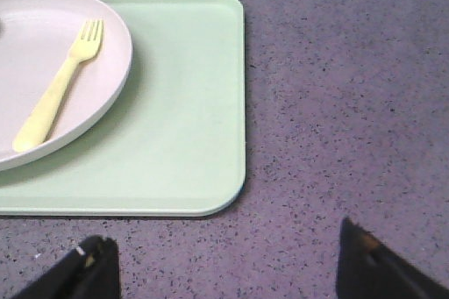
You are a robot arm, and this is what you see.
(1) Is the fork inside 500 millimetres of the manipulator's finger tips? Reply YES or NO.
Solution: YES
